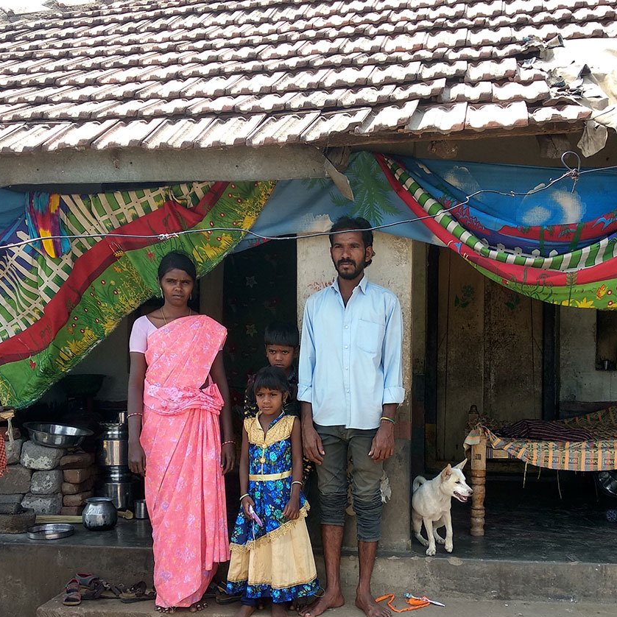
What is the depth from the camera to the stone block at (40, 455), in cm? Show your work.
Edge pixels: (21, 452), (59, 462)
Physical span parallel to the image plane ≈ 30.1 cm
Span in pixels = √((59 − 21)² + (462 − 452)²) = 39 px
Focal length ≈ 770 px
Distance from the camera = focal length × physical span / span in pixels = 770 × 30.1 / 39 = 594.3 cm
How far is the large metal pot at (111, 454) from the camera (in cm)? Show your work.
Edge pixels: (99, 452), (127, 452)
Physical span parallel to the image plane ≈ 22.6 cm
Span in pixels = 127 − 99 = 28 px
Distance from the camera = focal length × physical span / span in pixels = 770 × 22.6 / 28 = 621.5 cm
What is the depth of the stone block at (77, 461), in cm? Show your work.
Edge pixels: (59, 462), (94, 459)
Physical span parallel to the image plane ≈ 26.9 cm
Span in pixels = √((94 − 59)² + (462 − 459)²) = 35 px
Distance from the camera = focal length × physical span / span in pixels = 770 × 26.9 / 35 = 591.8 cm
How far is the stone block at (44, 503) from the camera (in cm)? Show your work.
Edge pixels: (20, 502), (62, 504)
Physical span parallel to the image plane ≈ 31.6 cm
Span in pixels = √((62 − 20)² + (504 − 502)²) = 42 px
Distance from the camera = focal length × physical span / span in pixels = 770 × 31.6 / 42 = 579.3 cm
